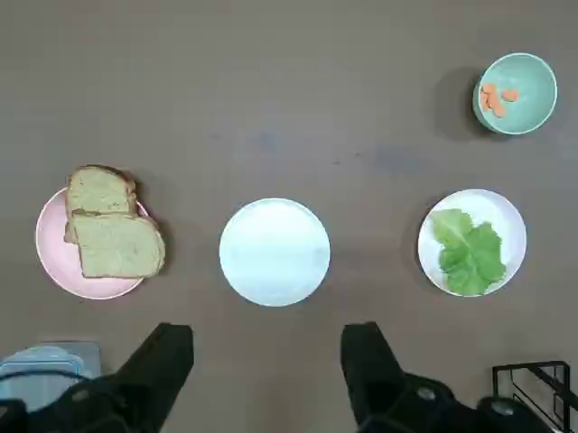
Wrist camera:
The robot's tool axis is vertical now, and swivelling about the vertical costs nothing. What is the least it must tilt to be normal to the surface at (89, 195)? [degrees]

16

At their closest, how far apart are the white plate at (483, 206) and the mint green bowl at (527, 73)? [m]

0.092

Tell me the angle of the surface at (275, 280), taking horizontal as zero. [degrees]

1

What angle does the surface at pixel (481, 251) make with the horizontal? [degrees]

14

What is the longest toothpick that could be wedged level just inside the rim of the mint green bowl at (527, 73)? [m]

0.112

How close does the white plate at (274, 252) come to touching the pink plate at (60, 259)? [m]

0.135

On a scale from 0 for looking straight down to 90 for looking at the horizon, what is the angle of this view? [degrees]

6

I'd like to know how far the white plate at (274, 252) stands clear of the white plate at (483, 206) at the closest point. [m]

0.149

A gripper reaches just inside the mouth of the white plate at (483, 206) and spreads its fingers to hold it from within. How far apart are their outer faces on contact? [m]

0.170

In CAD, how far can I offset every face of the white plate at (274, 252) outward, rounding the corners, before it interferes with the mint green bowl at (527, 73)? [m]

0.294

